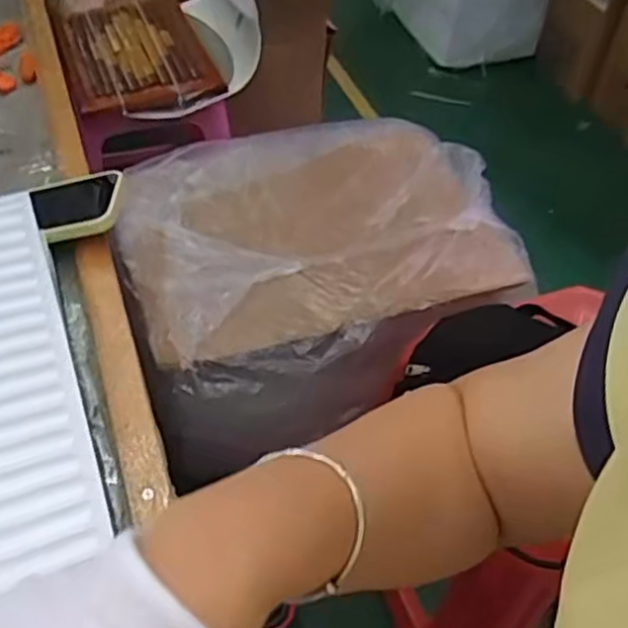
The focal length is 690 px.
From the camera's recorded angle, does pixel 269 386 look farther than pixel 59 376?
Yes

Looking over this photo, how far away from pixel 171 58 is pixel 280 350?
64.9cm

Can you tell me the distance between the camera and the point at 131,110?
1.130m

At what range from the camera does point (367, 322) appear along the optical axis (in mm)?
850

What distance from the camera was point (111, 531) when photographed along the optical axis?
0.347m

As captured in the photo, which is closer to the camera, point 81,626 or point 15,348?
point 81,626

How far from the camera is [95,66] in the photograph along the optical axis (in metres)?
1.191

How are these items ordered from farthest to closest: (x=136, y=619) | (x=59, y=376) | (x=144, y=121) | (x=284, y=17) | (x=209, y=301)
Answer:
(x=284, y=17) > (x=144, y=121) > (x=209, y=301) > (x=59, y=376) > (x=136, y=619)

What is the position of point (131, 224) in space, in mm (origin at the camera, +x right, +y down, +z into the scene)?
(-240, -117, 899)

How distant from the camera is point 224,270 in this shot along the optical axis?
871mm

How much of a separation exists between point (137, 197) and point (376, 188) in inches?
13.53

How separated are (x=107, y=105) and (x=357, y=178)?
43.2cm

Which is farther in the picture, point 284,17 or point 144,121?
point 284,17

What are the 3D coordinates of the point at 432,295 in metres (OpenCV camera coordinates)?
(0.150, -0.024, 0.876)

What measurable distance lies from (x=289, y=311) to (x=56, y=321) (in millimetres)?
410

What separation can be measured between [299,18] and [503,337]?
1068 mm

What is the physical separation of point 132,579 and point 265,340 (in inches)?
23.29

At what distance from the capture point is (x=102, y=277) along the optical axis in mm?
559

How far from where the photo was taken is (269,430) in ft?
3.128

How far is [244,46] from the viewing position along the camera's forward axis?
4.168 ft

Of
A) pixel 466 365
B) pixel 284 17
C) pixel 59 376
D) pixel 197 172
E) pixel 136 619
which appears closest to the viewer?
pixel 136 619

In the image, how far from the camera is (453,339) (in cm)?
75.2

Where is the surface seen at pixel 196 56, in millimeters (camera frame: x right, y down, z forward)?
(-207, -452, 1214)
